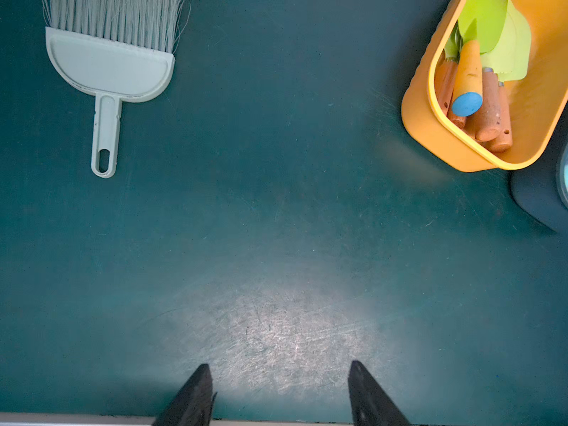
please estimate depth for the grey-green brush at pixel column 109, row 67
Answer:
0.250 m
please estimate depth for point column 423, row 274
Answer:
0.319 m
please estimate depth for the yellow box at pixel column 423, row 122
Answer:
0.280 m
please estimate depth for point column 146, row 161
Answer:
0.263 m
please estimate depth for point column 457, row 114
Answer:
0.285 m
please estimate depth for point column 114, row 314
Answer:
0.254 m
